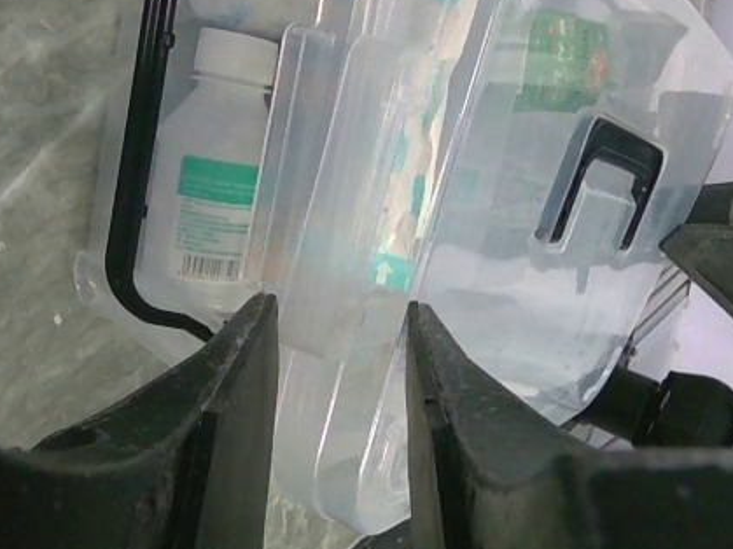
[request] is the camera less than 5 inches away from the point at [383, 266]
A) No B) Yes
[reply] A
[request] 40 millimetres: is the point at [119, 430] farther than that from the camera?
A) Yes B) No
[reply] A
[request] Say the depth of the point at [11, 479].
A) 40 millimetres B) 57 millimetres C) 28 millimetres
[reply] A
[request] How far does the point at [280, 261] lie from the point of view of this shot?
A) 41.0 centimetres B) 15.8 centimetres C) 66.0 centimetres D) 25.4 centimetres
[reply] B
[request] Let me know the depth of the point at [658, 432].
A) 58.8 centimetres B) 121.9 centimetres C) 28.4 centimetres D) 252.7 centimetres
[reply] A
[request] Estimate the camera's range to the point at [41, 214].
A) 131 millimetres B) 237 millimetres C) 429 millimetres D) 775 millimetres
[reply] B
